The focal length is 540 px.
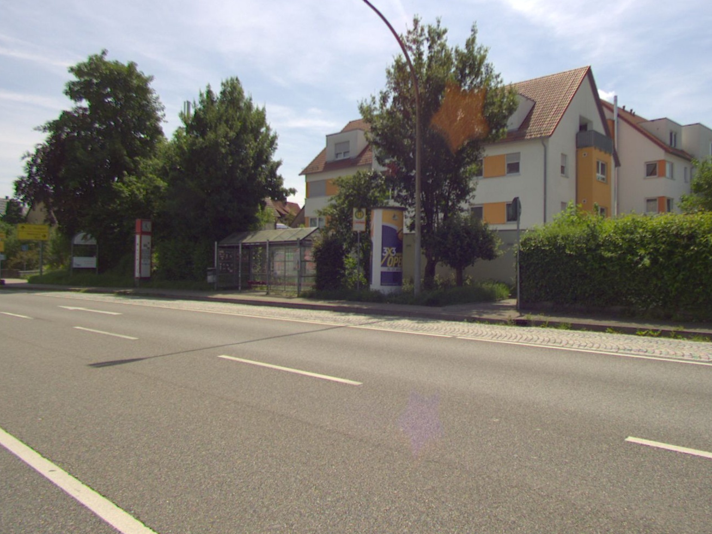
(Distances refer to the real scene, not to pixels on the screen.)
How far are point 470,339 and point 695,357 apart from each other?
359cm

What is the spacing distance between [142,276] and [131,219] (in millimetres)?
3317

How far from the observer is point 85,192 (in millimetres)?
35393

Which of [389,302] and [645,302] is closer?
[645,302]

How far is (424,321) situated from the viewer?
14231 mm

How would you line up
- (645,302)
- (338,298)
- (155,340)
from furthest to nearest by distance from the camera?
(338,298) > (645,302) > (155,340)

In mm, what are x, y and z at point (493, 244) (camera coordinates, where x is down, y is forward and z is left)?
(-747, 18066, -4634)

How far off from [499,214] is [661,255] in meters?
20.6

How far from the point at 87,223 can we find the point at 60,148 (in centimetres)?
511

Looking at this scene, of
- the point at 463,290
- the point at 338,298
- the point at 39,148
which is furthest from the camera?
the point at 39,148

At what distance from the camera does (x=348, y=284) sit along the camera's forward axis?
2179cm

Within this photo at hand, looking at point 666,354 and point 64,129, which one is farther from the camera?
point 64,129

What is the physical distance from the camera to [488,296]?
57.3 feet

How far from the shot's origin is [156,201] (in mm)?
27697

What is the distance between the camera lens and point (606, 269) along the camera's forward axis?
41.9 ft

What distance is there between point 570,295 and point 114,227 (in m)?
27.2

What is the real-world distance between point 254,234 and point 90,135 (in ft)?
50.7

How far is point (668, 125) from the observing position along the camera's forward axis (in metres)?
42.6

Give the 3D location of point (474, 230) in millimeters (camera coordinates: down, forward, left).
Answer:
(-1154, 17468, -3866)

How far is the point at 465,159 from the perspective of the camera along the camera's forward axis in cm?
1918

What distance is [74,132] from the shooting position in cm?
3588

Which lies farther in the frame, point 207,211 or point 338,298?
point 207,211

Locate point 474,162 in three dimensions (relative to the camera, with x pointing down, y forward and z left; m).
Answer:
(-3.61, 19.01, -4.22)
